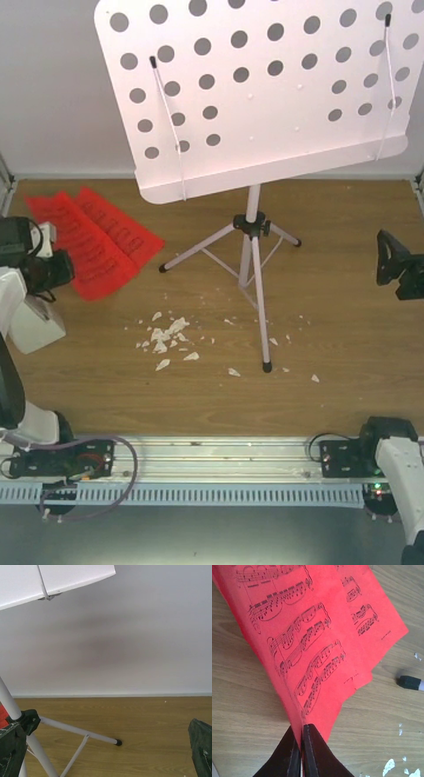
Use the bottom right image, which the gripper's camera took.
Operator: gripper-frame offset to the sheets at <306, 631> (mm)?
Robot: Roughly 5 millimeters to the right, 27 millimeters up and 137 millimeters forward.
